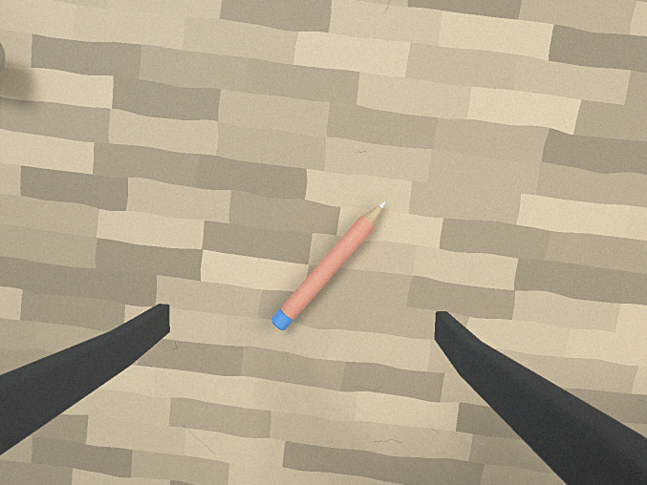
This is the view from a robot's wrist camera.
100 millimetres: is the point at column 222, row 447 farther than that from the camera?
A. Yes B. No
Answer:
A
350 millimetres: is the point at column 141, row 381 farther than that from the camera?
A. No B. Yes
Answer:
A
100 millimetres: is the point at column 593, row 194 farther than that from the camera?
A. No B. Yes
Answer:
B
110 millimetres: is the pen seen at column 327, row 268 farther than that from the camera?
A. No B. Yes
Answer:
B
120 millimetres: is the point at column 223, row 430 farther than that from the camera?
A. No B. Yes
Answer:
B
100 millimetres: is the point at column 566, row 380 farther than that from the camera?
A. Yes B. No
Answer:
A
